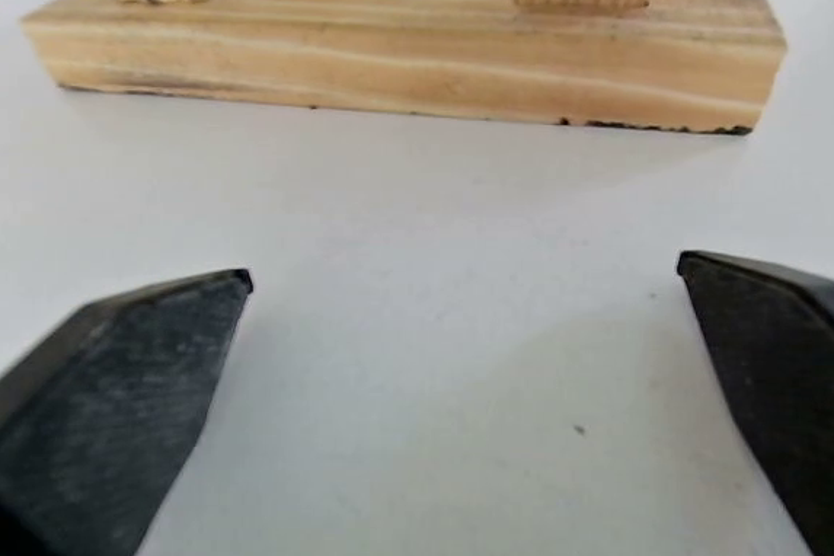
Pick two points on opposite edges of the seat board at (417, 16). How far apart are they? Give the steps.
Physical span ≈ 27.3 cm
Endpoints: (26, 16), (773, 16)
Span in pixels = 773 - 26 = 747 px
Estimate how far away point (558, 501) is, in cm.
8.0
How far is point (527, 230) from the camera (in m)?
0.120
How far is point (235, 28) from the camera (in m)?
0.156
